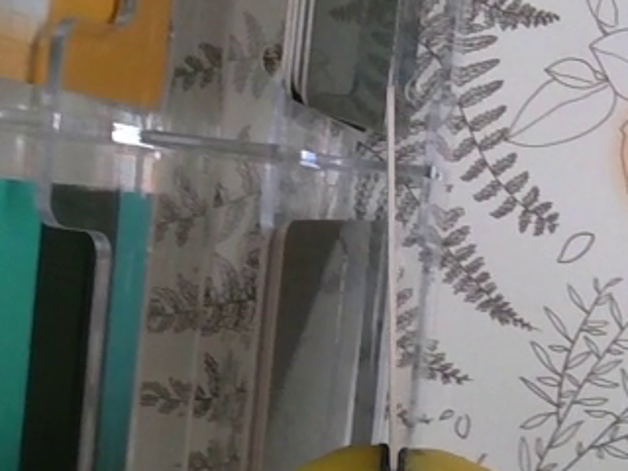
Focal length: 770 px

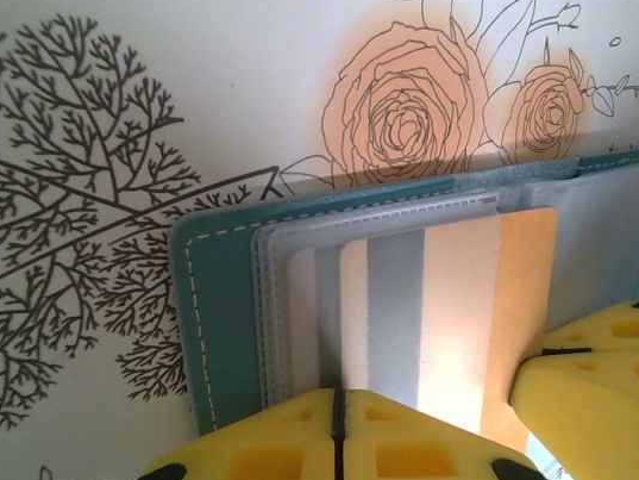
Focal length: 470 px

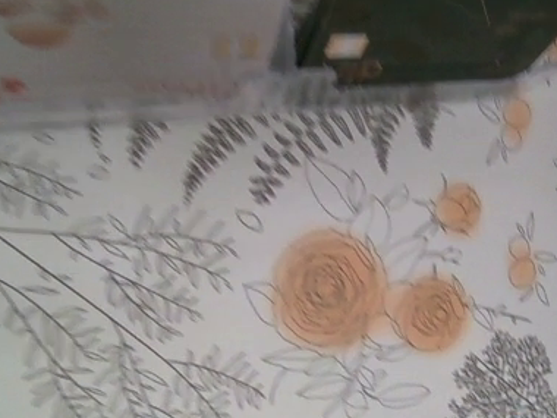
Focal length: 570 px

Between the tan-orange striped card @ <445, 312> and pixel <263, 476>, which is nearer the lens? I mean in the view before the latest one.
Pixel <263, 476>.

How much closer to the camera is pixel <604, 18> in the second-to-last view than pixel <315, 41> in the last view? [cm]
4.6 cm.

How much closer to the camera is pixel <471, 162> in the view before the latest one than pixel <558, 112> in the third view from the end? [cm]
6.1 cm.

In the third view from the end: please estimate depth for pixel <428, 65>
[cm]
16.5 cm.

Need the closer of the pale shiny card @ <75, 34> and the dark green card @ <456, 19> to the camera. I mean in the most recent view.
The pale shiny card.

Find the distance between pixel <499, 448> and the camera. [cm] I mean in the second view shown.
6.6 cm.

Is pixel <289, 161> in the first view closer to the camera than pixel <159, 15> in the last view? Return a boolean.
False

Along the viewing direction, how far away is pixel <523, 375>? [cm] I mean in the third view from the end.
16.6 cm.

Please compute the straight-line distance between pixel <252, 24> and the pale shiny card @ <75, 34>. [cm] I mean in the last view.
4.1 cm.

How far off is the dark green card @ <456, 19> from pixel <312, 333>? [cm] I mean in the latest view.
10.6 cm.

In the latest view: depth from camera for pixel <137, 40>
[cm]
13.9 cm.

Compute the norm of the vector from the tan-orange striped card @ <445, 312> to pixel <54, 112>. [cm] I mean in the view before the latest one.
7.9 cm.

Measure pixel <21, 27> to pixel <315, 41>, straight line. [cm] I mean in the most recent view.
7.0 cm.

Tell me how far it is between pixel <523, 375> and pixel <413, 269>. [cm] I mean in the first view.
3.4 cm.

